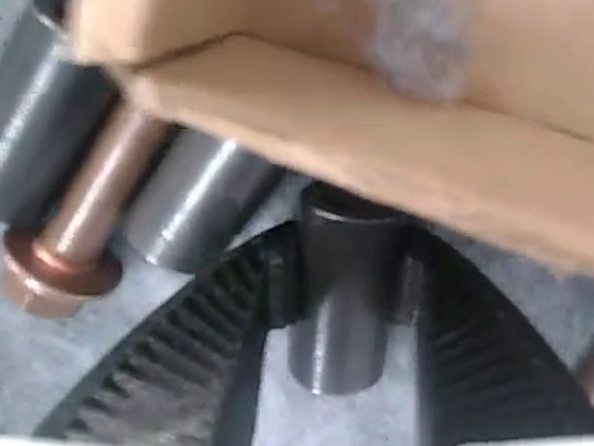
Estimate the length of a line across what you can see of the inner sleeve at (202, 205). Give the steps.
Real size: about 1.8 cm
Edges: (156, 170), (238, 232)
Apparent size = sqrt((238 - 156)^2 + (232 - 170)^2) = 103 px
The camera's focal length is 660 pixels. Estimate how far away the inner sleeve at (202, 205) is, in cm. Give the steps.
Distance from the camera = focal length * real size / apparent size = 660 * 1.8 / 103 = 11.5 cm
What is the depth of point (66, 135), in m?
0.12
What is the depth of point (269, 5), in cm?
11.2
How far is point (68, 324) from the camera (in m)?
0.14
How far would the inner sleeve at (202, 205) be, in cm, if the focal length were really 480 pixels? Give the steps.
Distance from the camera = focal length * real size / apparent size = 480 * 1.8 / 103 = 8.4 cm
